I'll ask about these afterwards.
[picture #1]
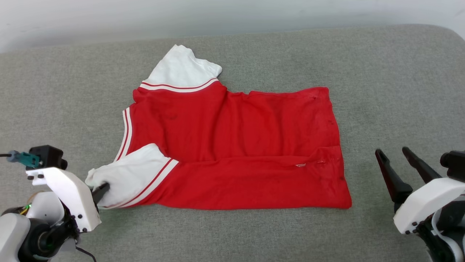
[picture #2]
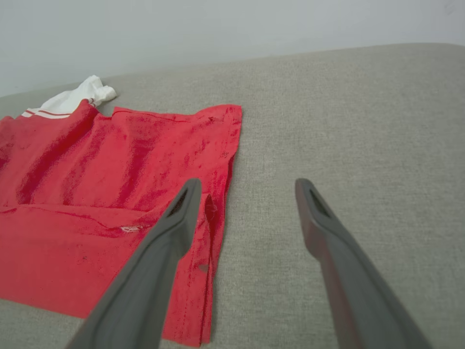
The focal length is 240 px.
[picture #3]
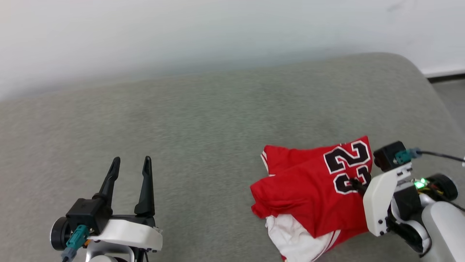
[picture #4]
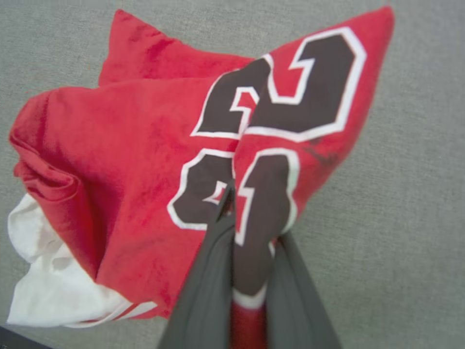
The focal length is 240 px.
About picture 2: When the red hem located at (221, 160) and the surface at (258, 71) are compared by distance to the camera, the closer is the red hem located at (221, 160).
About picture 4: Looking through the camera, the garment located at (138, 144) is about 5.3 inches away.
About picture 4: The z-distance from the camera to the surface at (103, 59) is 8.0 inches.
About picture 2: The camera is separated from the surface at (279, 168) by 9.0 inches.
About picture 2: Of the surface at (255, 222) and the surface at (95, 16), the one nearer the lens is the surface at (255, 222).
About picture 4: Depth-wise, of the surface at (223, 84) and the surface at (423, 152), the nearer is the surface at (223, 84).
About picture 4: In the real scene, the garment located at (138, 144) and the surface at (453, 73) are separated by 10.3 inches, point to point.
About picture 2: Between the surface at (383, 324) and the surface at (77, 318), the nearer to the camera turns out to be the surface at (383, 324).
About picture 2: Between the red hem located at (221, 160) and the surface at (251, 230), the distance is 3.1 inches.
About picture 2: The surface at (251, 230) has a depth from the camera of 7.8 inches.
